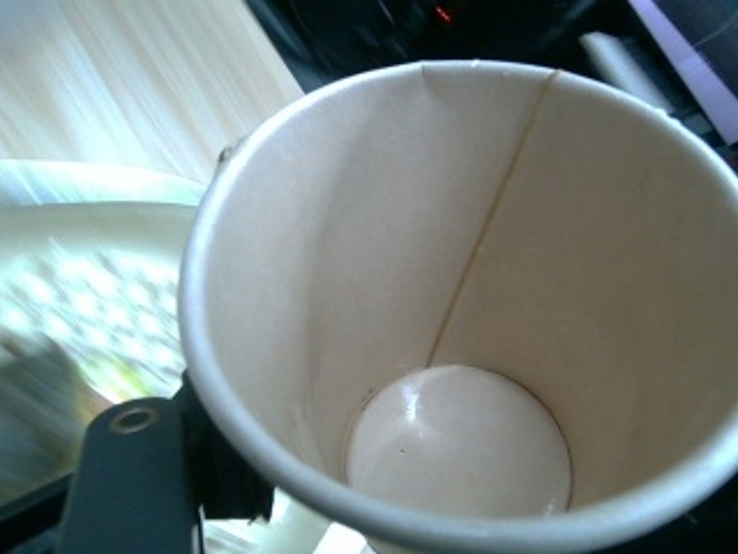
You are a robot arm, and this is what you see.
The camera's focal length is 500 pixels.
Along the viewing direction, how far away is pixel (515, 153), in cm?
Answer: 12.0 centimeters
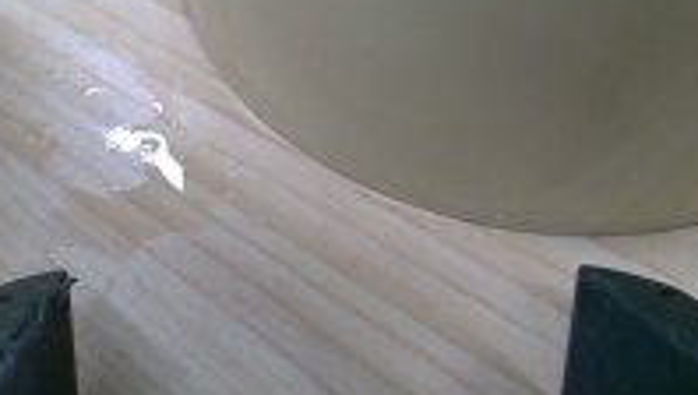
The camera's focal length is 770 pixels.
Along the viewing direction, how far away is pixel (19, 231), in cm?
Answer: 11.6 centimeters
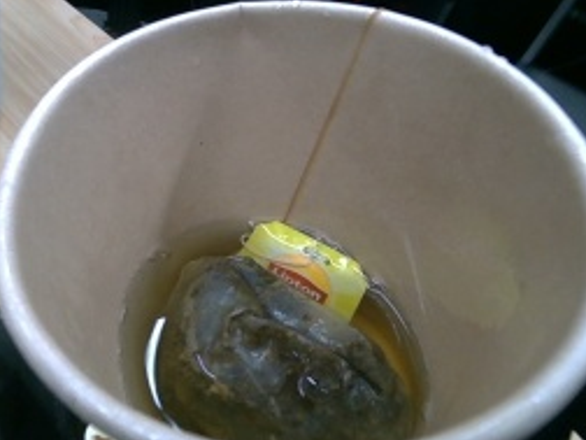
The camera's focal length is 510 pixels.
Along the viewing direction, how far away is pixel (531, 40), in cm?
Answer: 183.8 centimeters
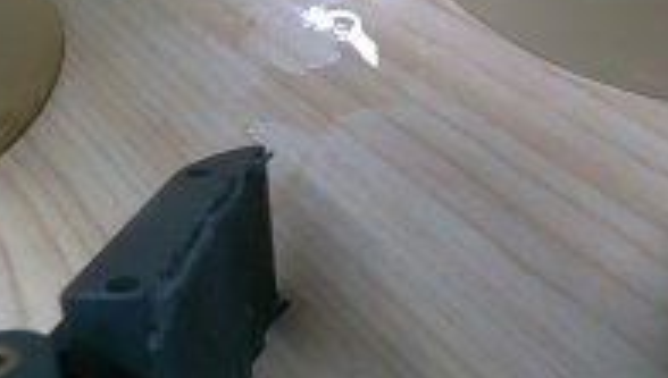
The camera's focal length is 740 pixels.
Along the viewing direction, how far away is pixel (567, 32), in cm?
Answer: 11.2 centimeters
